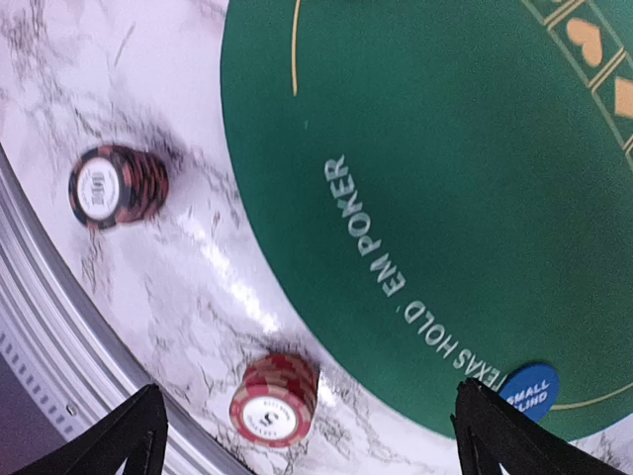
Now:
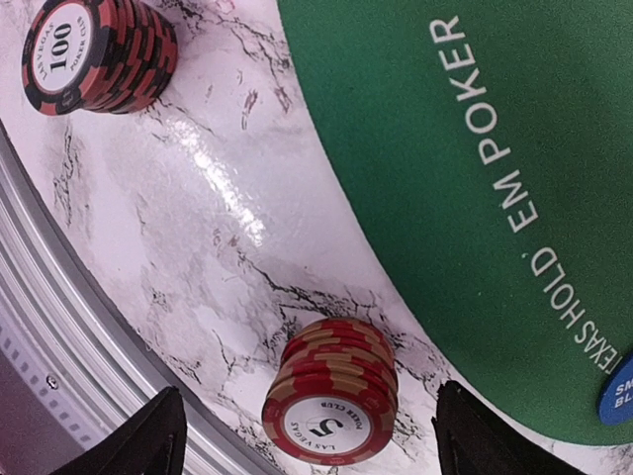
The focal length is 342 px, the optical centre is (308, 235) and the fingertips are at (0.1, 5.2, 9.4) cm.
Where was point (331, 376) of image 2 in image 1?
[268, 385]
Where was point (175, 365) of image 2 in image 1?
[172, 389]
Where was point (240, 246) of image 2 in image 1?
[214, 309]
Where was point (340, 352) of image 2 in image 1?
[274, 371]
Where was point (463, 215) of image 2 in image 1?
[351, 286]
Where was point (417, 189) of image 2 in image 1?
[320, 272]
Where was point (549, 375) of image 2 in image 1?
[439, 391]
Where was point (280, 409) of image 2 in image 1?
[239, 407]
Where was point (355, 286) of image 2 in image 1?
[287, 333]
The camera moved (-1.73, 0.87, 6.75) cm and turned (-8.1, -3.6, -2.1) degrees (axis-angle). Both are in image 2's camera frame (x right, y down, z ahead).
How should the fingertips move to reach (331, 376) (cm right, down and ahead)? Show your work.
Same point in image 1: (268, 385)
Lens distortion: too large to triangulate
Estimated depth ≈ 8.5 cm
Right of the camera ≈ 0.6 cm
Down from the camera ≈ 3.7 cm
From the fingertips = (right, down, depth) - fingertips = (0.6, 3.7, 8.5) - (0.1, 5.2, 9.4) = (0.5, -1.5, -0.9) cm
Between the fingers? maybe
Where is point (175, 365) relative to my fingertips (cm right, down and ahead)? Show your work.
Same point in image 1: (172, 389)
Lens distortion: too large to triangulate
Estimated depth ≈ 13.4 cm
Right of the camera ≈ -5.8 cm
Down from the camera ≈ 5.7 cm
From the fingertips = (right, down, depth) - fingertips = (-5.8, 5.7, 13.4) - (0.1, 5.2, 9.4) = (-5.9, 0.5, 4.0) cm
Between the fingers? no
